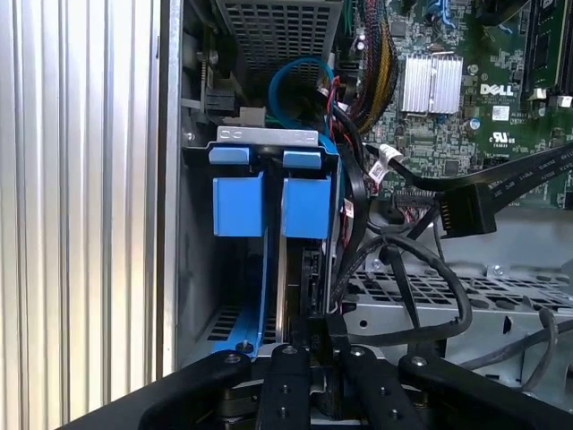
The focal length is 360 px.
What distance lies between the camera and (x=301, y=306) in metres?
0.166

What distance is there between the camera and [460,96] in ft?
0.917

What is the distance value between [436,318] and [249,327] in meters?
0.117

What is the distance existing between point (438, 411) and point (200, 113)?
147mm

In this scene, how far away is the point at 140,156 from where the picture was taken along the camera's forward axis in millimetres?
312

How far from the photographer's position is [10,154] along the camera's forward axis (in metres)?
0.312

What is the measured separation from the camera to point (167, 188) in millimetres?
145

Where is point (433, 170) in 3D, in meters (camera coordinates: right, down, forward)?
(0.119, -0.039, 0.287)

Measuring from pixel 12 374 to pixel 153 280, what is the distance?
0.164 metres

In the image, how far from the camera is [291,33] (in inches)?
6.79

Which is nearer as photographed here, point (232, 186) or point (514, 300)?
point (232, 186)

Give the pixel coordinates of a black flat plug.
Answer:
[461,210]

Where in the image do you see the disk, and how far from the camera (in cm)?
[305,207], 15.6 cm

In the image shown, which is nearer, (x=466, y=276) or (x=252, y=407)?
(x=252, y=407)

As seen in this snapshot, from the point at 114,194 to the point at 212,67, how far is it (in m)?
0.192

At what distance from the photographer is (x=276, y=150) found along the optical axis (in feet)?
0.514

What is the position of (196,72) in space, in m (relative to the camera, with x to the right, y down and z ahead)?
(-0.041, -0.067, 0.160)

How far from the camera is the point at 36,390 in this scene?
33.0 centimetres

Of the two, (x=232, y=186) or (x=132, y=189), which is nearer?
(x=232, y=186)
